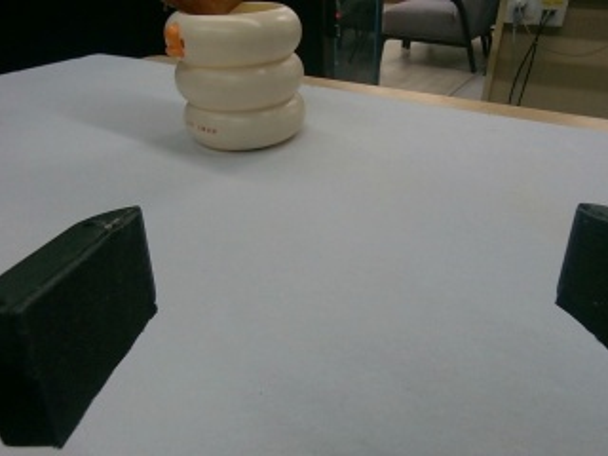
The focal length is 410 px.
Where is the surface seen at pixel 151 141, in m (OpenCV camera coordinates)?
(-0.133, -0.075, 0.367)

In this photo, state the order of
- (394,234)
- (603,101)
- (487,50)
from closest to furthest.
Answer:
(394,234), (603,101), (487,50)

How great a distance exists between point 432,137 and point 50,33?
0.87m

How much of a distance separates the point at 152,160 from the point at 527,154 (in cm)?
29.5

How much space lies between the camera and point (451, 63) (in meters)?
3.38

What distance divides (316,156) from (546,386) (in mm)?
227

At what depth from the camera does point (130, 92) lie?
496 millimetres

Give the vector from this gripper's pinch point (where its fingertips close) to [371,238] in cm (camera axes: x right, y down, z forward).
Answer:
(2.4, 0.0, 12.3)

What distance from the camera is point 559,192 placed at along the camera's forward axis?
263 millimetres

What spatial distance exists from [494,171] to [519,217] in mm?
61

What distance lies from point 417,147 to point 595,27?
1.26 m

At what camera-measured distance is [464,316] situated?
18.2 cm

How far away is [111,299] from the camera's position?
0.249 ft

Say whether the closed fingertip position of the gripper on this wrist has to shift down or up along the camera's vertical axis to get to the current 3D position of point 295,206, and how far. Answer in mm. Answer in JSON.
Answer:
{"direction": "up", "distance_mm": 21}

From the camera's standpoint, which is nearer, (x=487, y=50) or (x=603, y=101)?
(x=603, y=101)

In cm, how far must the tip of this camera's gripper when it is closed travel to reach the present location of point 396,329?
8.1

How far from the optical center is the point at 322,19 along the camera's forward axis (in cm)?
148.8

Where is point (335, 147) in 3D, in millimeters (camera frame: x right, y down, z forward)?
(26, -67, 342)

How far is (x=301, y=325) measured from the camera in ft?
0.60

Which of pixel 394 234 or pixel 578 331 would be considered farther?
pixel 394 234

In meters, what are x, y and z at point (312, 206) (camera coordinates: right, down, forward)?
(0.006, -0.014, 0.267)

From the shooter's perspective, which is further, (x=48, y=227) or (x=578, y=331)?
(x=48, y=227)

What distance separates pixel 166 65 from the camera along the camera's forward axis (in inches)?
23.53

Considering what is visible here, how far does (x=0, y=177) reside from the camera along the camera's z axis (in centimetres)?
31.9

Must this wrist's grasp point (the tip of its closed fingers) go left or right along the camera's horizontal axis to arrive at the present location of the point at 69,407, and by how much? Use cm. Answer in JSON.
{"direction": "left", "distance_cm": 5.1}

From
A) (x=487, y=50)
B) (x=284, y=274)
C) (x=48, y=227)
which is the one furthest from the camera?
(x=487, y=50)

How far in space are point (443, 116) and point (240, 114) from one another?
0.645 ft
